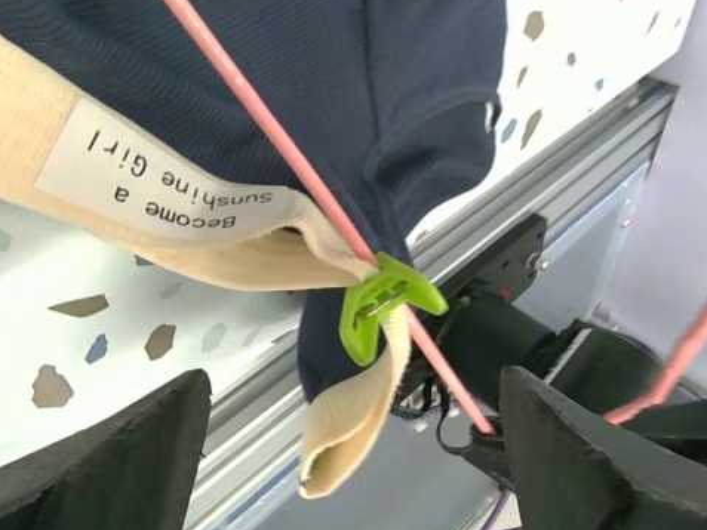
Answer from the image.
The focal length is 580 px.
Find a green clip. Give the pixel, then the depth in centimeters.
x=378, y=308, 15.3 centimetres
Find the navy underwear. Give the pixel, then the depth in centimeters.
x=349, y=39, 20.8 centimetres
